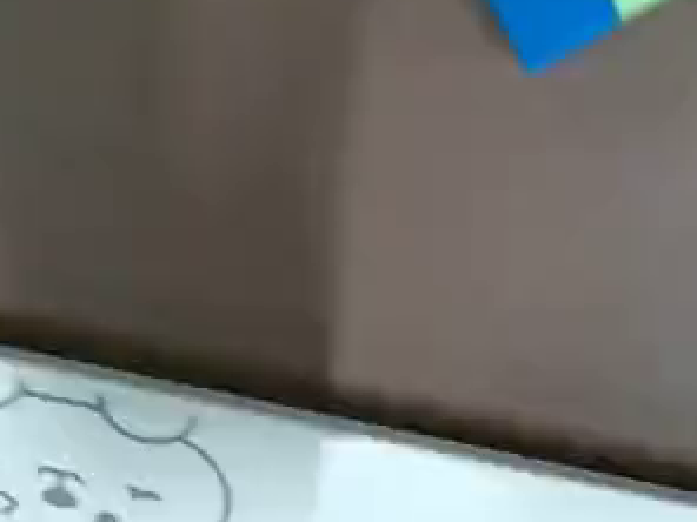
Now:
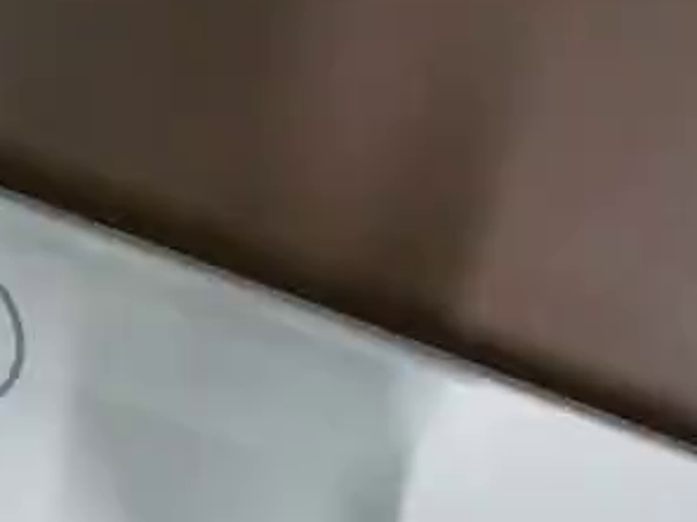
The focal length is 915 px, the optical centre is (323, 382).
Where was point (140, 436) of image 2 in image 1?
out of view
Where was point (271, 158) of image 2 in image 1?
[418, 337]
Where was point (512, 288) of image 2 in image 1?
[624, 409]
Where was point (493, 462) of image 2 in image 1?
out of view
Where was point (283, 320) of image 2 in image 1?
[443, 458]
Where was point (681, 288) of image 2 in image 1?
out of view
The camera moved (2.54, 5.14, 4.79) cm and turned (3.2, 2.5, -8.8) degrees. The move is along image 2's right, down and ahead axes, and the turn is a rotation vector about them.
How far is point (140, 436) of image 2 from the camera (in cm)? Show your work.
In image 1: out of view, so can't triangulate
Depth by eye ~ 21.8 cm
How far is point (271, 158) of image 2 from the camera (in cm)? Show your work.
In image 1: (418, 337)
Lens distortion: small
With the camera's turn undone = (418, 337) rotated by (-3.2, -2.5, 8.8) degrees = (380, 400)
Parallax in y = 400 - 158 = 242 px
Pixels from centre = 400 - 382 = 18 px
Depth = (focal length * move down - pixels from centre * move ahead) / parallax = (915 * 5.14 - 18 * 4.79) / 242 = (4703.1 - 86.22) / 242 = 4616.88 / 242 = 19.1 cm
